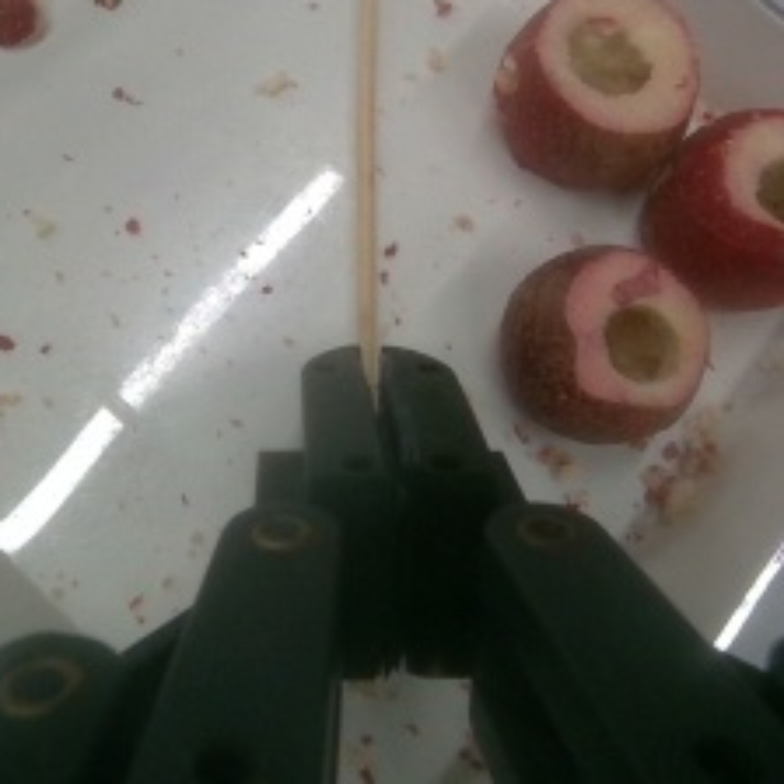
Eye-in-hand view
(1) How wide must the gripper open to fit around the fruit at pixel column 603, row 344?
Solution: 0.028 meters.
